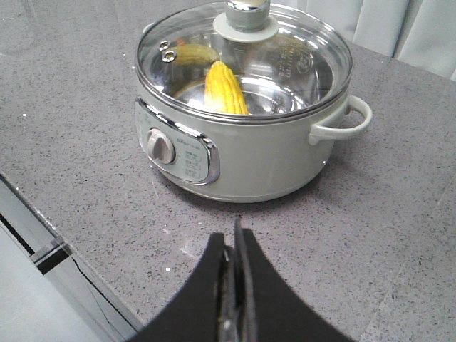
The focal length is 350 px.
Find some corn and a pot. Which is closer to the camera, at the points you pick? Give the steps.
Corn: pixel (224, 97), depth ≈ 41.6 cm
Pot: pixel (269, 38), depth ≈ 36.2 cm
Comparison: 36.2 < 41.6
Closer: pot
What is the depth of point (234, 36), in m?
0.360
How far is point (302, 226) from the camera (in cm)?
40.1
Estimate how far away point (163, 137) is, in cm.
34.8
